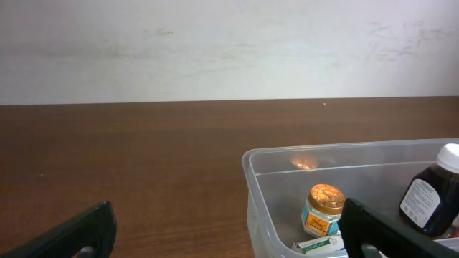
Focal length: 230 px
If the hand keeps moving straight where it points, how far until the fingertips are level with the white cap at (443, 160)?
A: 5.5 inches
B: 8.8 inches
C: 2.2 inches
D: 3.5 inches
A
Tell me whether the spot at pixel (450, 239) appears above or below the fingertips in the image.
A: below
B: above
A
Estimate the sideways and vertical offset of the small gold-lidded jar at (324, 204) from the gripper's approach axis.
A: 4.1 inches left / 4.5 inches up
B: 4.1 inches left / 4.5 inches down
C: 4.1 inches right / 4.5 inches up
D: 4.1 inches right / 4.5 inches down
D
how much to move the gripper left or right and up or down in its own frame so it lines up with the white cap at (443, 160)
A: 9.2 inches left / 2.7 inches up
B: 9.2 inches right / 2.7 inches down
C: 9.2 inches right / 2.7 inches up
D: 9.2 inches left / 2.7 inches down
B
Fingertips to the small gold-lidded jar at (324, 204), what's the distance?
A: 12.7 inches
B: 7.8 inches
B
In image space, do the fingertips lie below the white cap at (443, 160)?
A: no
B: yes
B
